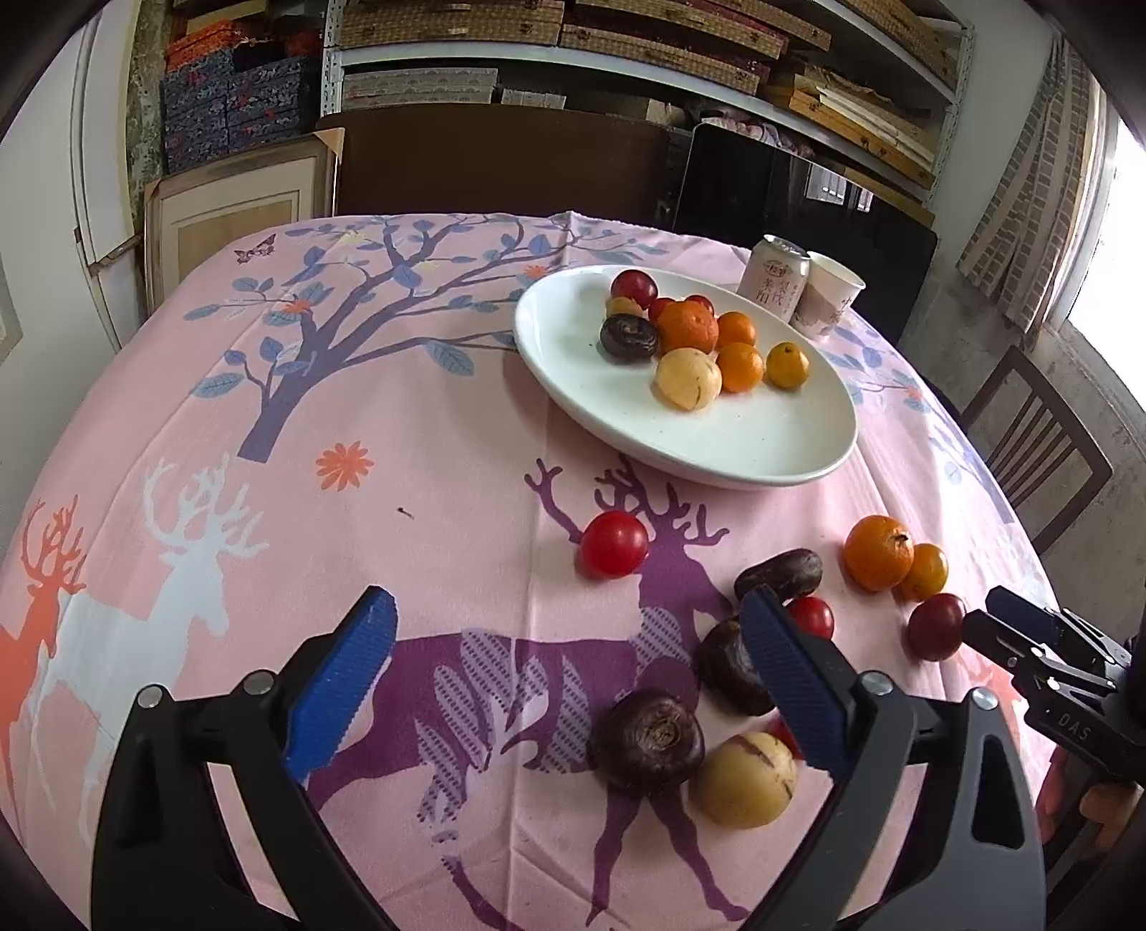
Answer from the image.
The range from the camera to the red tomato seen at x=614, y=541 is 19 cm.
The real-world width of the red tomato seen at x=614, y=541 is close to 3 cm.
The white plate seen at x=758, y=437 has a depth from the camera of 28 cm.
